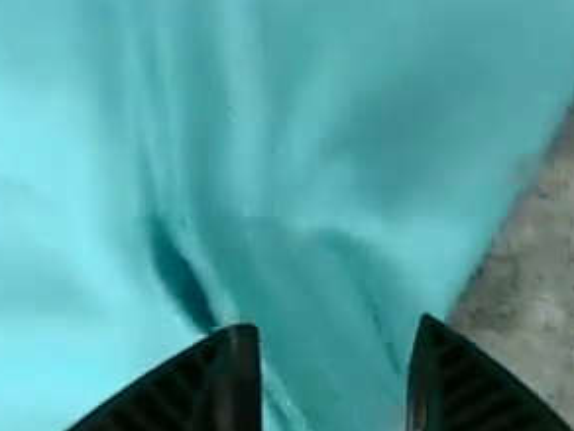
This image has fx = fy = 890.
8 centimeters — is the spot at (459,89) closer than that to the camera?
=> No
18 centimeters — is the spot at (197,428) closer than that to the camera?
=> Yes
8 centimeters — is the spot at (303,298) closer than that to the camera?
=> No
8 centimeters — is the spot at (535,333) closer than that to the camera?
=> No
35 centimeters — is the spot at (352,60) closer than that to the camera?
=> Yes
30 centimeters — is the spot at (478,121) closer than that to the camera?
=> Yes
